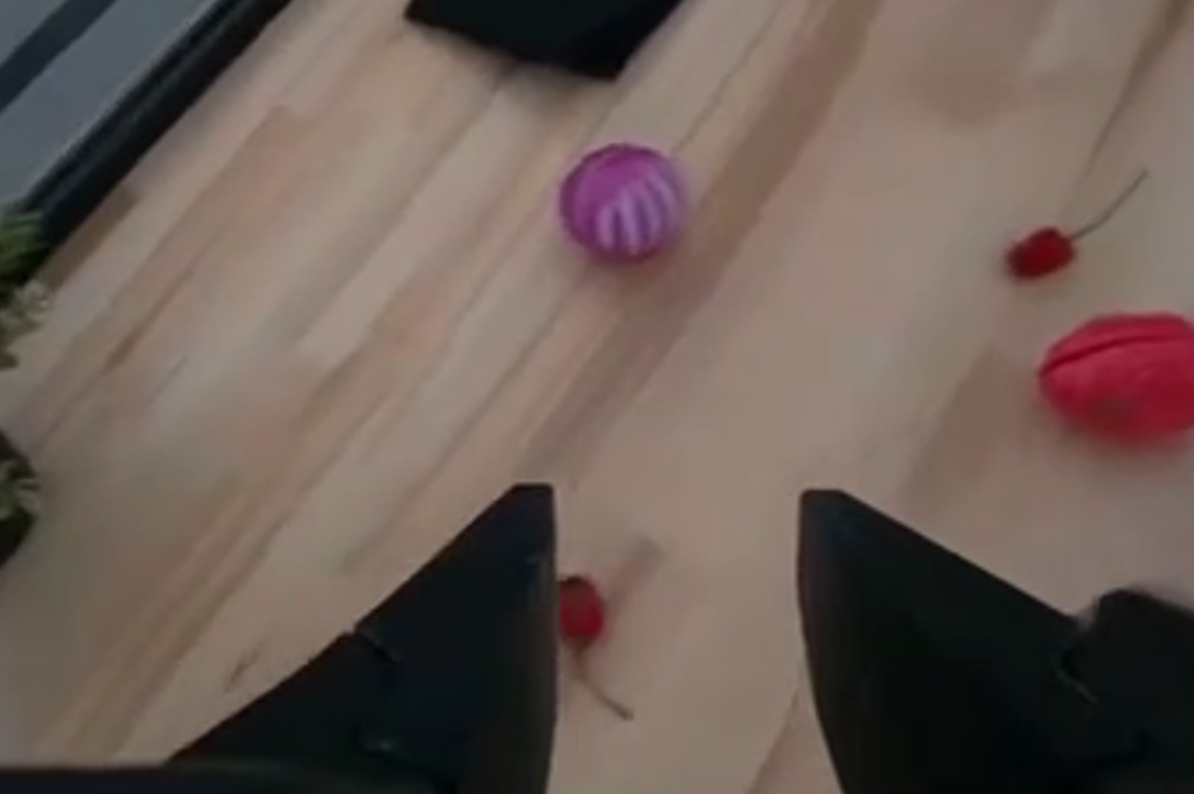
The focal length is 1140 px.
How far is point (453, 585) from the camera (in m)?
0.083
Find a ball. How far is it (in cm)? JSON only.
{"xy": [625, 197], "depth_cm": 46.4}
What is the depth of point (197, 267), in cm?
51.8
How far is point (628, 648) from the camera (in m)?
0.422
